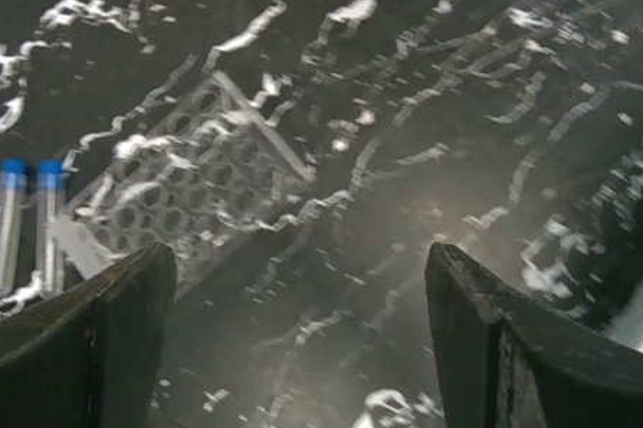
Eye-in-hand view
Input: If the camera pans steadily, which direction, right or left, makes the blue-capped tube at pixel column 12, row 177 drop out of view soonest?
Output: Right
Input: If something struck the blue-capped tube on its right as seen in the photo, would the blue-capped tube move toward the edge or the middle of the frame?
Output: The edge
